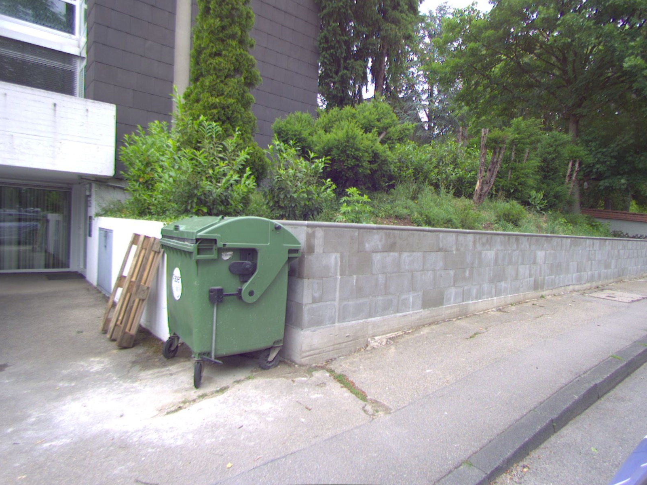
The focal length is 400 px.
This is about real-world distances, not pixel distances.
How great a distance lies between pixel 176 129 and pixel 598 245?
32.2ft

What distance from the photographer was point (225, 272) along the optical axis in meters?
3.52

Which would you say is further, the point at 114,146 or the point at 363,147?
the point at 114,146

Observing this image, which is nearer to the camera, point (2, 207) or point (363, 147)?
point (363, 147)

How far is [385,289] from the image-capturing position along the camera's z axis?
4.83 meters

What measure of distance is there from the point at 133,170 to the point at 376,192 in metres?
4.77

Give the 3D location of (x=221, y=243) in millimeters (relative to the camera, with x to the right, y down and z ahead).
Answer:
(-845, 6, 3378)

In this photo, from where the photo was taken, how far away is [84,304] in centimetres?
634

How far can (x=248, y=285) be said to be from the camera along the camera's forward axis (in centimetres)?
358

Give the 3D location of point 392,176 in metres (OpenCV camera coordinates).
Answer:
(1.77, -1.62, 10.09)

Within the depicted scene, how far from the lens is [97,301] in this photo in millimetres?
6549

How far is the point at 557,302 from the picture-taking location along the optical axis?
7.19m

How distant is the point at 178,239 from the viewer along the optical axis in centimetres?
381

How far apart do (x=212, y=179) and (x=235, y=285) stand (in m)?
1.93

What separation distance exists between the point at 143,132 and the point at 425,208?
5.54 m

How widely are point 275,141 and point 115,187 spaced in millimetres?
4443

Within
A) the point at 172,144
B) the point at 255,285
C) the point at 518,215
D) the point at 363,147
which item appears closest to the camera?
the point at 255,285

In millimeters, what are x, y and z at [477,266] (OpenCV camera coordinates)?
(2372, 355, 6115)

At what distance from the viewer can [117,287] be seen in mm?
5005

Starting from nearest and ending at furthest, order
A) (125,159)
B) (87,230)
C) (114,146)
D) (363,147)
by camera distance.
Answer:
(363,147) < (125,159) < (114,146) < (87,230)

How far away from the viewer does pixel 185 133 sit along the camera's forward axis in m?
5.37

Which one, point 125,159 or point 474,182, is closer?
point 125,159

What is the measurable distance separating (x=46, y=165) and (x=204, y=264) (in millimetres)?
5577
